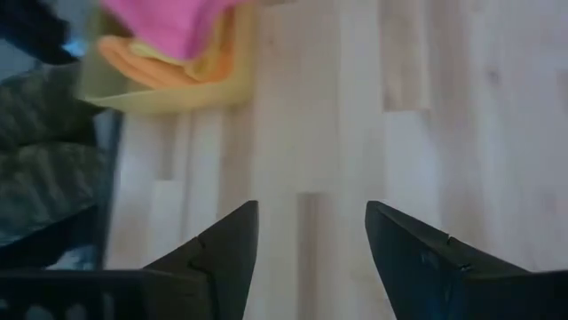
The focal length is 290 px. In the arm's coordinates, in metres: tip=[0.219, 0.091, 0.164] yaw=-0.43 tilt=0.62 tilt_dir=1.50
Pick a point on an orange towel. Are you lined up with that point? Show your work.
Orange towel: at (141, 61)
Spot straight below the gripper: (342, 219)
Error right in the picture ≈ -0.209 m
Error up in the picture ≈ 0.170 m
Picture right, in the arm's axes = (cos(yaw), sin(yaw)) = (cos(-0.43), sin(-0.43)) = (0.909, -0.417)
Picture up, in the arm's axes = (-sin(yaw), cos(yaw)) = (0.417, 0.909)
Move = error right × picture right + error up × picture up = -0.209 × (0.909, -0.417) + 0.170 × (0.417, 0.909) = (-0.119, 0.242) m
Target = tip + move = (0.219, 0.091) + (-0.119, 0.242) = (0.100, 0.333) m
Distance to move = √((-0.119)² + 0.242²) = 0.270 m
Lined up (within 0.02 m)? 0.270 ≥ 0.02, so no
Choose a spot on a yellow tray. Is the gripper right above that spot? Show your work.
Yellow tray: at (160, 98)
Spot straight below the gripper: (342, 219)
Error right in the picture ≈ -0.184 m
Error up in the picture ≈ 0.127 m
Picture right, in the arm's axes = (cos(yaw), sin(yaw)) = (cos(-0.43), sin(-0.43)) = (0.909, -0.417)
Picture up, in the arm's axes = (-sin(yaw), cos(yaw)) = (0.417, 0.909)
Move = error right × picture right + error up × picture up = -0.184 × (0.909, -0.417) + 0.127 × (0.417, 0.909) = (-0.114, 0.192) m
Target = tip + move = (0.219, 0.091) + (-0.114, 0.192) = (0.105, 0.283) m
Distance to move = √((-0.114)² + 0.192²) = 0.223 m
Lined up (within 0.02 m)? 0.223 ≥ 0.02, so no
